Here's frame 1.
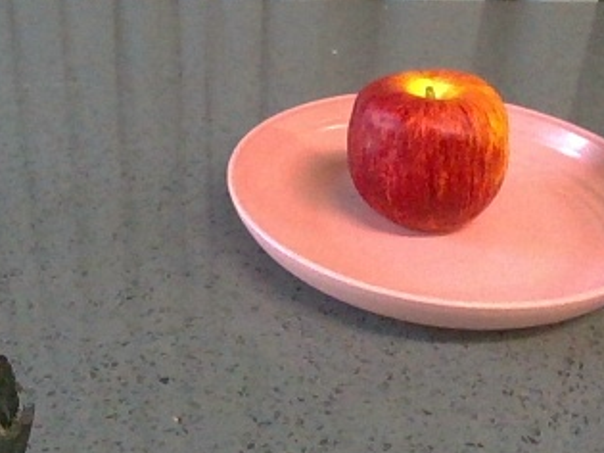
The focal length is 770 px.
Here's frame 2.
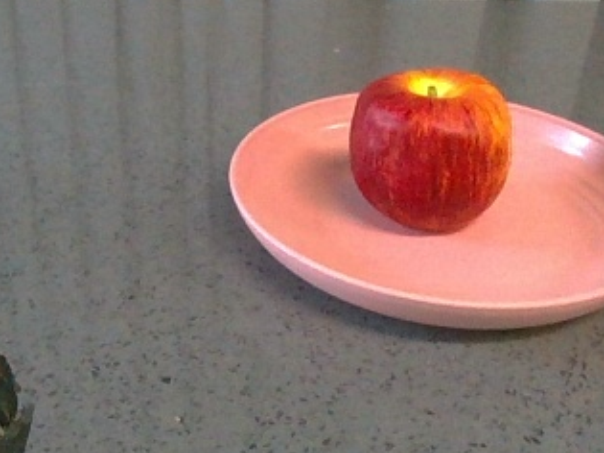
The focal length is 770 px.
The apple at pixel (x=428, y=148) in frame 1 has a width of 68mm.
